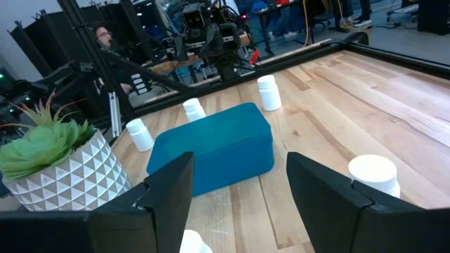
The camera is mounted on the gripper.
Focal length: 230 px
Project the fingertip-to-bottle @ (x=269, y=93) vector onto the approach axis: how long is it? -> about 38.2 centimeters
Tell me which way, left or right, the TCP should go for the green plant. -> left
How much approach distance remains between the fingertips and the green plant? -> about 17.6 centimeters
Looking at the image, how far left or right of the fingertips is the bottle @ (x=269, y=93)? -> 8.5 centimeters to the right
